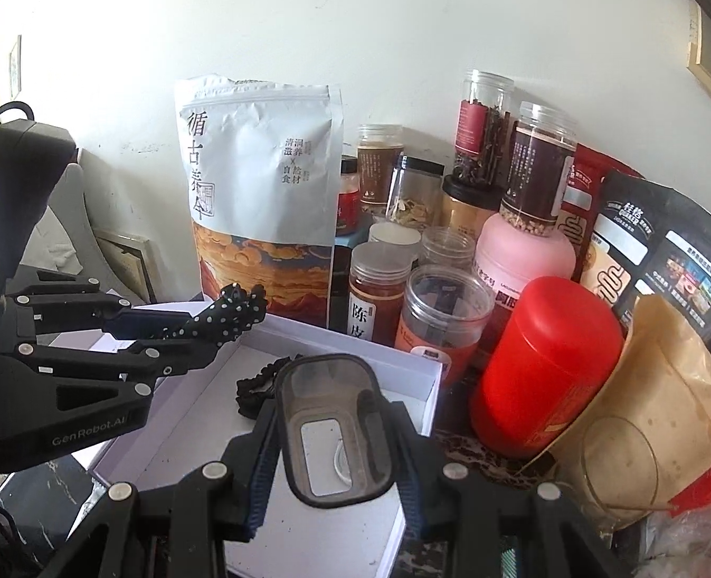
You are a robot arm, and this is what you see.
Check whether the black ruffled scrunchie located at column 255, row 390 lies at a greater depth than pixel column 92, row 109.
No.

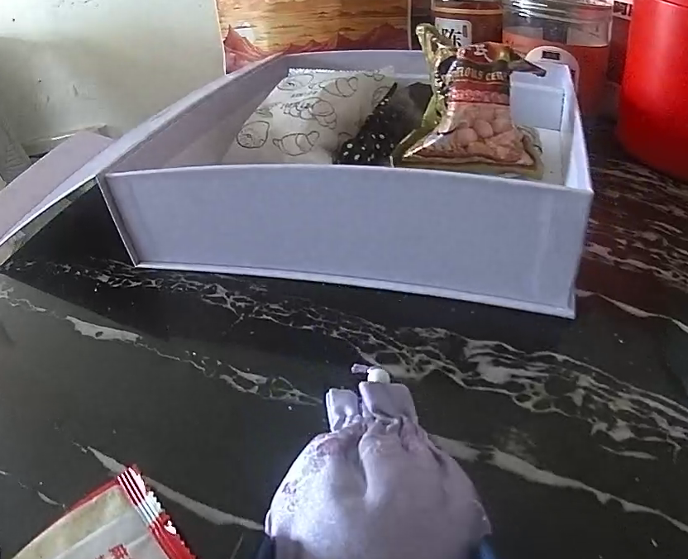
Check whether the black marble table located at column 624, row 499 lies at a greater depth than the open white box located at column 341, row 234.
No.

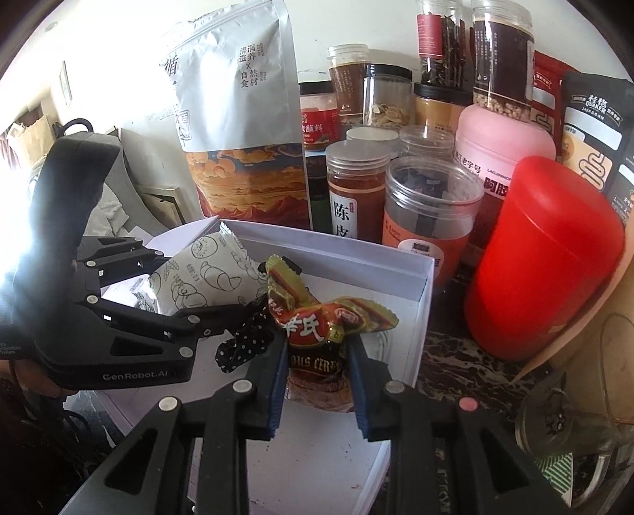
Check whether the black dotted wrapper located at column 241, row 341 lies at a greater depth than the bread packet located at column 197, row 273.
Yes.

